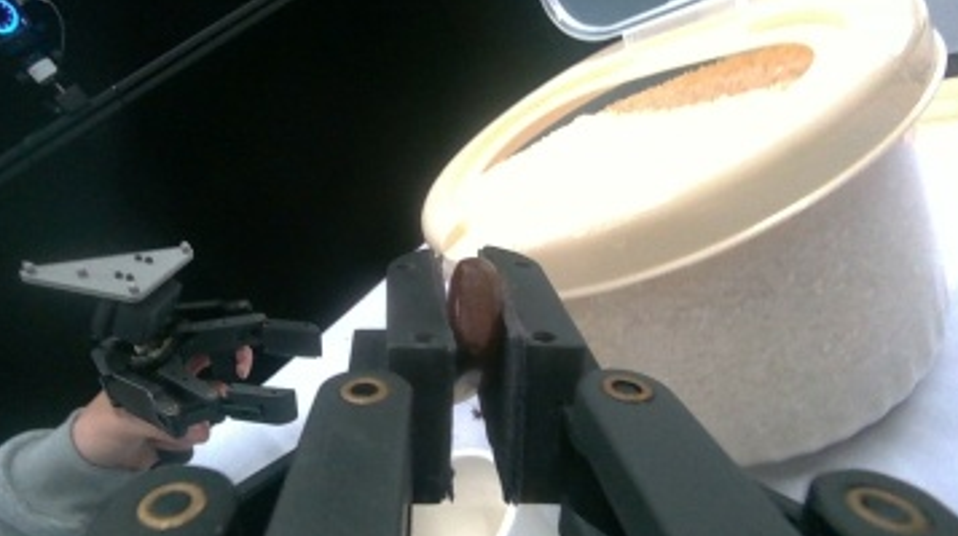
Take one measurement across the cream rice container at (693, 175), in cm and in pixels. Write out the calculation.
Real size ≈ 19.7 cm
Edge pixels: (529, 96), (941, 273)
Apparent size = √((941 − 529)² + (273 − 96)²) = 448 px
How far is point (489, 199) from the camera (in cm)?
25.2
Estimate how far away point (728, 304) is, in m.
0.188
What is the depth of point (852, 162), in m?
0.161
